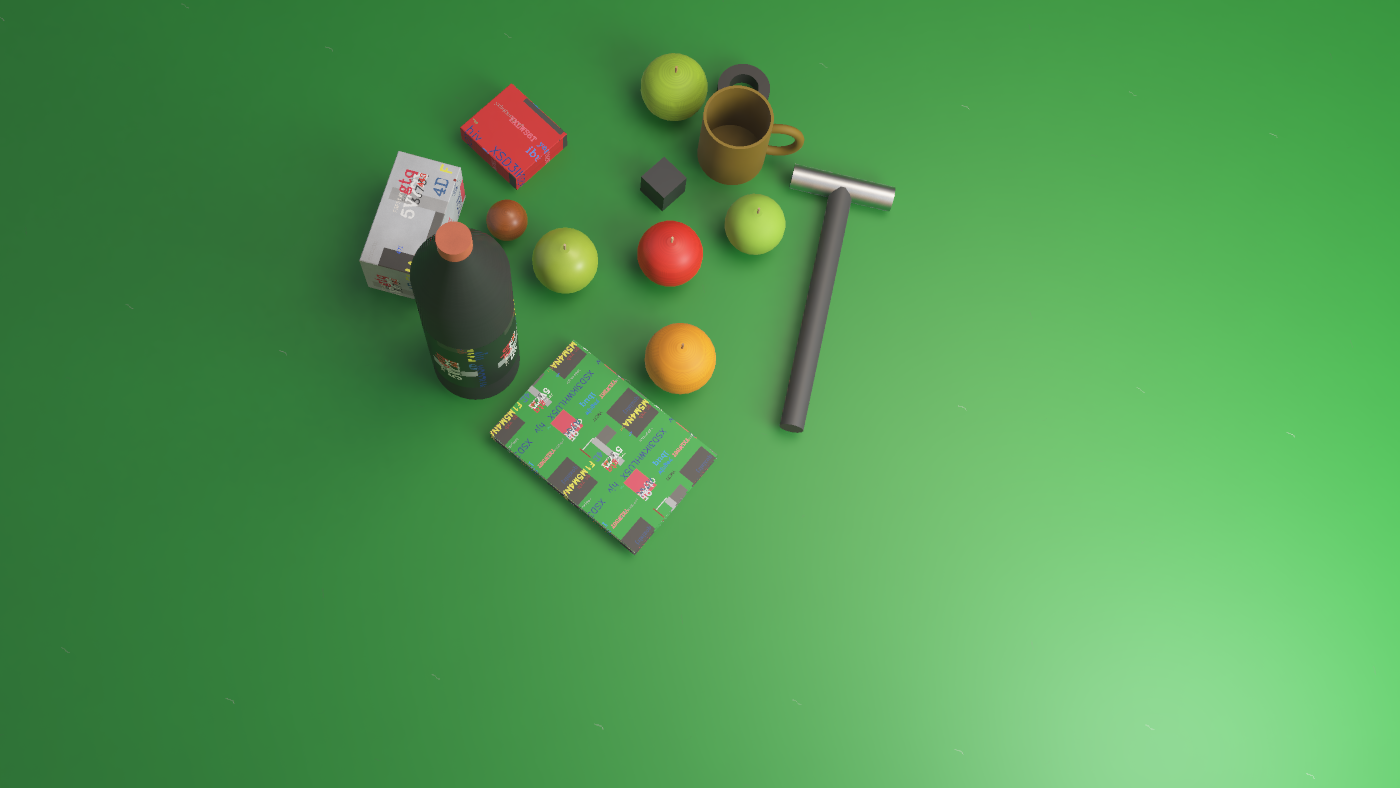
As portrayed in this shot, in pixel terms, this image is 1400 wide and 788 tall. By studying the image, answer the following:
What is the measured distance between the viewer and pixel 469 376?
1505 millimetres

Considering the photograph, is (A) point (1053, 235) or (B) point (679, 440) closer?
(B) point (679, 440)

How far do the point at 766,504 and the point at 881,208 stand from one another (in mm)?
347

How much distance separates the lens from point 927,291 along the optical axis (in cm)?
165.0

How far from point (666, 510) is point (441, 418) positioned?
24.6cm

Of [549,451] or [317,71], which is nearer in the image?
[549,451]

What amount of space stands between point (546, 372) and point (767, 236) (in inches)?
10.49

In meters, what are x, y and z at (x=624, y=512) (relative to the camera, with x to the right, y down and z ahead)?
(-0.075, 0.117, 1.538)

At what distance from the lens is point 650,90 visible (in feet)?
5.378

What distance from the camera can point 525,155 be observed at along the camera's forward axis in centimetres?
163.2

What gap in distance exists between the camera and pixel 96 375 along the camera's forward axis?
1.555 meters

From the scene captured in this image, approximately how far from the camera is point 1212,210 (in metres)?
1.704

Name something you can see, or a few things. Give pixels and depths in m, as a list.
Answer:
- mug (740, 127): 1.687 m
- box (514, 136): 1.638 m

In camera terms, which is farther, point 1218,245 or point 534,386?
point 1218,245

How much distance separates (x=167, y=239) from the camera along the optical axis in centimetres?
160.4

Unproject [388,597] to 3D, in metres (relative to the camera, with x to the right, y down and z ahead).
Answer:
(-0.302, 0.197, 1.510)

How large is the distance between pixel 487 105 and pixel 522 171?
0.279ft

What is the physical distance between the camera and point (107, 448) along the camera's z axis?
1.534 meters
